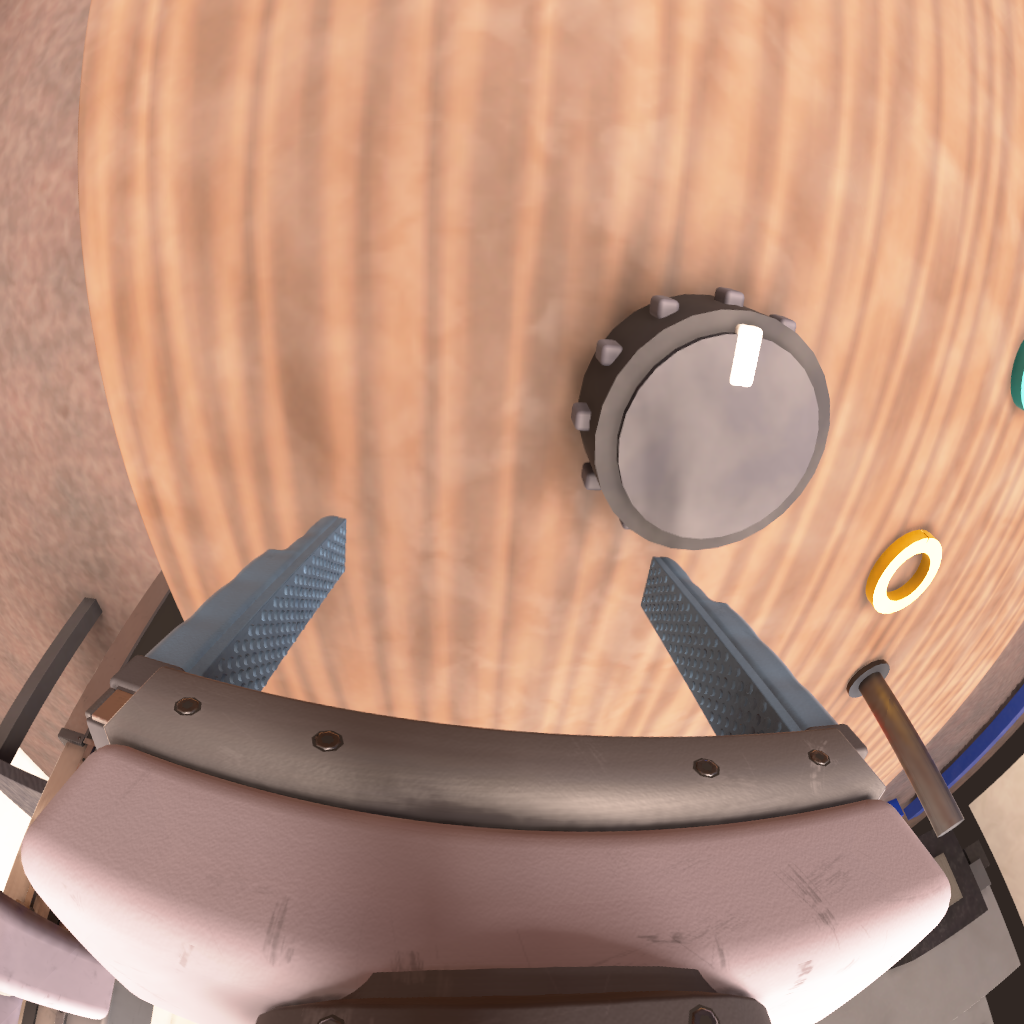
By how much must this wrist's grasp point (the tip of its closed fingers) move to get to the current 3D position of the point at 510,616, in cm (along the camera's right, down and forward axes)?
(0.5, 3.5, 6.4)

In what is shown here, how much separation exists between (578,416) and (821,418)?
0.099m

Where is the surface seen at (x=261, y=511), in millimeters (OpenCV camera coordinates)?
(-124, 0, 227)

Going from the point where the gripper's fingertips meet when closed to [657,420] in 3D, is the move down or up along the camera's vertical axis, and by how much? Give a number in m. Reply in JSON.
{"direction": "up", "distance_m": 0.054}

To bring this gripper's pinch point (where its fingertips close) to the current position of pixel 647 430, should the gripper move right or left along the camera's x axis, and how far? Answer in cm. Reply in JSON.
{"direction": "right", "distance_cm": 5.3}

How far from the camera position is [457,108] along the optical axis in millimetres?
141

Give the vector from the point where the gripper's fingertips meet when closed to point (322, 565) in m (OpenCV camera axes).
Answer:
(-0.062, -0.003, -0.038)

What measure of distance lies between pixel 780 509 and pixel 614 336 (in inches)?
3.97

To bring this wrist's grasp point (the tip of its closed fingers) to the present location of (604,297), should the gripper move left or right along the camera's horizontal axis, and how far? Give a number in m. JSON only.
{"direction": "right", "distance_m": 0.042}

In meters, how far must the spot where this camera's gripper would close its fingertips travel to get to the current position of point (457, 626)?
0.082

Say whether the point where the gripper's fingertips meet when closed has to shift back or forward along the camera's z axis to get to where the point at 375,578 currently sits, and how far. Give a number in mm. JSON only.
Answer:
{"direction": "forward", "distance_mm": 45}

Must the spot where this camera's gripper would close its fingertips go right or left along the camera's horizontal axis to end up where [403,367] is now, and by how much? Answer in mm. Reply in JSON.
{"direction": "left", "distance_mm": 38}

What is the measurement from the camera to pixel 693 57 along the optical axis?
0.421ft

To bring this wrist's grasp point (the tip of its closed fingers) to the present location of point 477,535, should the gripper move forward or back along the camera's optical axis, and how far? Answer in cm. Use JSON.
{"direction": "forward", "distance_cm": 3.4}

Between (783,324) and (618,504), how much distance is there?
92 mm

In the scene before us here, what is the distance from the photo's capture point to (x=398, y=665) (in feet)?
0.950

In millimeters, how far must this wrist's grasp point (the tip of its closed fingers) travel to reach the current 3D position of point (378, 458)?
71

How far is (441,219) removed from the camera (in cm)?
16.4

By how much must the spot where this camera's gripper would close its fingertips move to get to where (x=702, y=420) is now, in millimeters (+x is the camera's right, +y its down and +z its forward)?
(73, -54, -40)

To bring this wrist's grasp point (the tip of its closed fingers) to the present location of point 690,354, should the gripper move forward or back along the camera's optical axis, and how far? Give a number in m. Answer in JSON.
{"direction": "back", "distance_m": 0.054}
